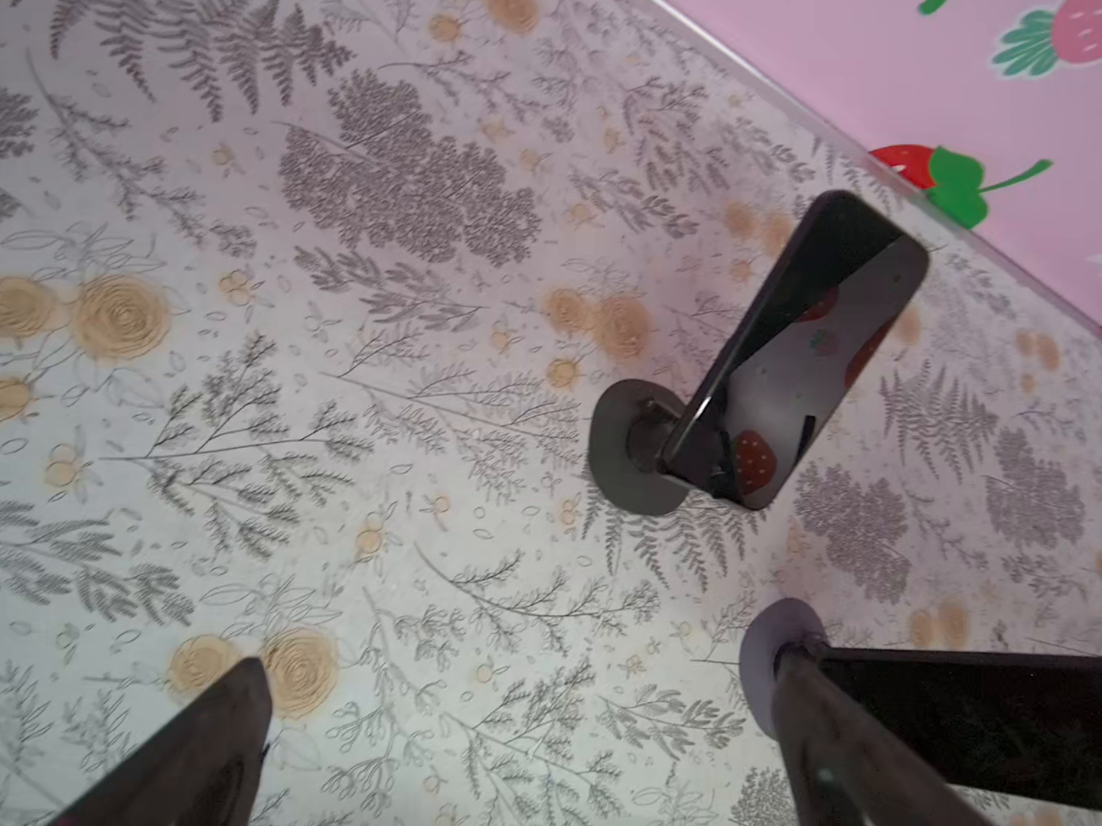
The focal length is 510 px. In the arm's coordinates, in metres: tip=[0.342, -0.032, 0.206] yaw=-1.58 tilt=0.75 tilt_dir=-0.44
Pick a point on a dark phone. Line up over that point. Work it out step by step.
Dark phone: pixel (1084, 731)
Going straight down, the gripper lands at: (396, 562)
Error right in the image ≈ 0.272 m
Error up in the image ≈ -0.063 m
Image right, in the arm's axes = (cos(yaw), sin(yaw)) = (cos(-1.58), sin(-1.58)) = (-0.009, -1.000)
Image up, in the arm's axes = (-sin(yaw), cos(yaw)) = (1.000, -0.009)
Move = error right * image right + error up * image up = 0.272 * (-0.009, -1.000) + (-0.063) * (1.000, -0.009) = (-0.065, -0.271) m
Goal = tip + move = (0.342, -0.032) + (-0.065, -0.271) = (0.277, -0.303) m
Distance to move = sqrt((-0.065)^2 + (-0.271)^2) = 0.279 m
Lined up to begin with (within 0.02 m)? 0.279 >= 0.02, so no
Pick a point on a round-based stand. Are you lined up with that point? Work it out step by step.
Round-based stand: pixel (634, 416)
Going straight down, the gripper lands at: (396, 562)
Error right in the image ≈ 0.145 m
Error up in the image ≈ 0.077 m
Image right, in the arm's axes = (cos(yaw), sin(yaw)) = (cos(-1.58), sin(-1.58)) = (-0.009, -1.000)
Image up, in the arm's axes = (-sin(yaw), cos(yaw)) = (1.000, -0.009)
Move = error right * image right + error up * image up = 0.145 * (-0.009, -1.000) + 0.077 * (1.000, -0.009) = (0.076, -0.146) m
Goal = tip + move = (0.342, -0.032) + (0.076, -0.146) = (0.418, -0.178) m
Distance to move = sqrt(0.076^2 + (-0.146)^2) = 0.165 m
Lined up (within 0.02 m)? 0.165 >= 0.02, so no
